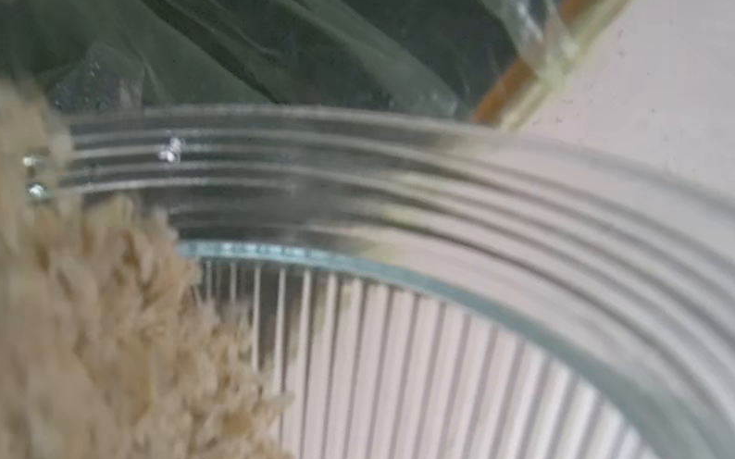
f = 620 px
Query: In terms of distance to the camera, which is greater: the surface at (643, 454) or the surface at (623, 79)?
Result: surface at (623, 79)
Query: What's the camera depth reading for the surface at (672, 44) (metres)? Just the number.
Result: 0.346
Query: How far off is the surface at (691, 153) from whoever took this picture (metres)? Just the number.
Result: 0.347
